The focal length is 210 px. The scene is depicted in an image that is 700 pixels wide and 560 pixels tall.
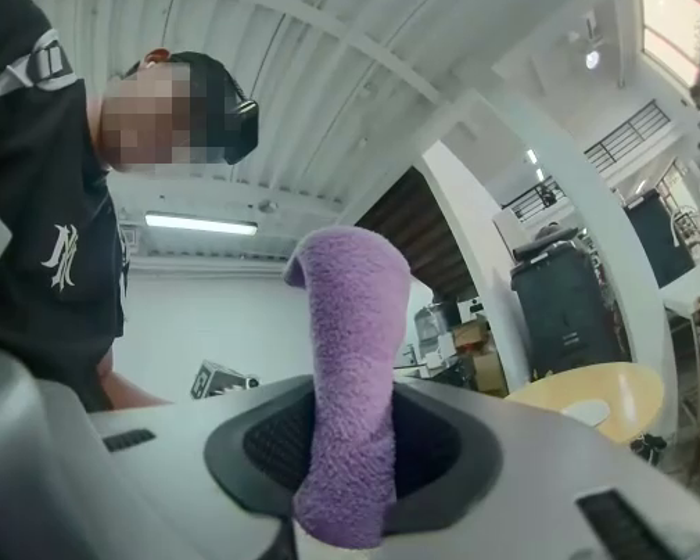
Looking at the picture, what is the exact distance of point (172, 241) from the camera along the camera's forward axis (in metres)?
2.226

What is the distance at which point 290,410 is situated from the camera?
0.240ft

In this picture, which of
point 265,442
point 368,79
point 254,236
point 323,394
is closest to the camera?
point 265,442

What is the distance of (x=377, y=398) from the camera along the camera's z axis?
0.271ft

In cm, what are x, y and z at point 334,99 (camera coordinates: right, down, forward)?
(-12.3, -141.5, 132.7)

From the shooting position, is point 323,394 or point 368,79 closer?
point 323,394

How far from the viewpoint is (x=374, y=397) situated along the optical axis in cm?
8.2

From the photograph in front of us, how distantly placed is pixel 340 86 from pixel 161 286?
338.9 centimetres

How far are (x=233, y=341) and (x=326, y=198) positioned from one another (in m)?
2.236

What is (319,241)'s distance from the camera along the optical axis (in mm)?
92

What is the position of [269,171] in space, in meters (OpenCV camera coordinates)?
(-0.788, -1.057, 1.832)

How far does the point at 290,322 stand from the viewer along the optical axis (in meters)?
2.986

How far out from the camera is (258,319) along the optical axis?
2.859 m

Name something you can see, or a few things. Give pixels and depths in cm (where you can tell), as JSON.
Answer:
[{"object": "purple cloth", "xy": [354, 376], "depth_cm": 8.2}, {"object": "plate", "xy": [587, 412]}]

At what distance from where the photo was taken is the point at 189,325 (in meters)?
2.497

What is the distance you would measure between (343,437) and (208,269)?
128.11 inches

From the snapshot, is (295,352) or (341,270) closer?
(341,270)

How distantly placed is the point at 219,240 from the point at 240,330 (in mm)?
1267
